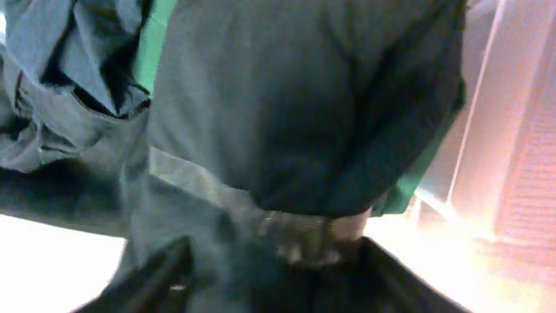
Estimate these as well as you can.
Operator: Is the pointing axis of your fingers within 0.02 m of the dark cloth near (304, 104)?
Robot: nope
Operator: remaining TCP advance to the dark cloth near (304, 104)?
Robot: about 0.9 cm
